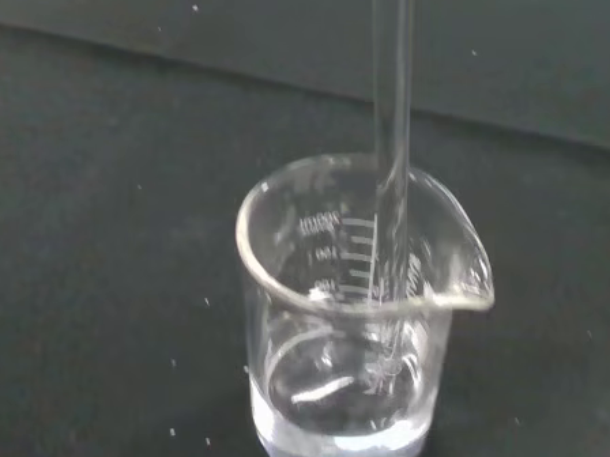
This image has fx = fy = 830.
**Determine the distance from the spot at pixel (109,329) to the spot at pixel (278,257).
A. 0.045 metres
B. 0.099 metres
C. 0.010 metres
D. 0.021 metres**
B. 0.099 metres

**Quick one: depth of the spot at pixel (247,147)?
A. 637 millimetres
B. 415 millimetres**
B. 415 millimetres

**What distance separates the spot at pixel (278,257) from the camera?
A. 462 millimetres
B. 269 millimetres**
B. 269 millimetres

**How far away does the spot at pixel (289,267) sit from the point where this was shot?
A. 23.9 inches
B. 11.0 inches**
B. 11.0 inches

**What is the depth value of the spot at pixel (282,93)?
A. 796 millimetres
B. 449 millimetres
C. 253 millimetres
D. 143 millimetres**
B. 449 millimetres

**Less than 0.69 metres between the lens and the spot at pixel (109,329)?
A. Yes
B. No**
A. Yes

